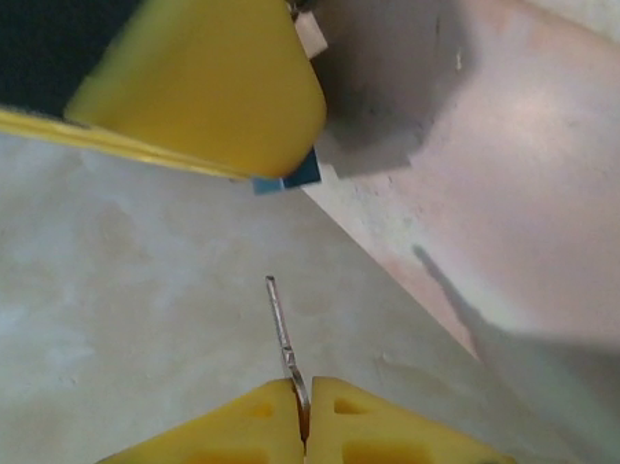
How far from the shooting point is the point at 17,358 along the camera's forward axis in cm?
16.9

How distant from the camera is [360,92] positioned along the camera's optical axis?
9.8 cm

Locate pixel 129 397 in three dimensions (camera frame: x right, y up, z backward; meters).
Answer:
(-0.053, -0.048, -0.158)

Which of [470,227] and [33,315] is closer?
[470,227]

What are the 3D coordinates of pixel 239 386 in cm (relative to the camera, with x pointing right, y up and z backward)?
(-2.0, -4.4, -15.6)

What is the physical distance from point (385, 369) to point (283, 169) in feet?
0.280

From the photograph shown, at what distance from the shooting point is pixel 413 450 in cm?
7.2

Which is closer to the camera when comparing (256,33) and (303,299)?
(256,33)

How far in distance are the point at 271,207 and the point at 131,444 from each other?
3.31 inches

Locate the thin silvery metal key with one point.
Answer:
[282,334]

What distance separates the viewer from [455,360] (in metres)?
0.153

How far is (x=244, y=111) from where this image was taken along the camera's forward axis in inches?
2.99

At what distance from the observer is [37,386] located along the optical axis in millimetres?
163

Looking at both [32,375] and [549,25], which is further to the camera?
[32,375]

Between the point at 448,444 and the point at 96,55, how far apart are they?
0.065 metres

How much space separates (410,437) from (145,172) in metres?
0.157

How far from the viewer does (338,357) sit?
157 millimetres

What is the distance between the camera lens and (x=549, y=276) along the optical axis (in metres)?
0.086
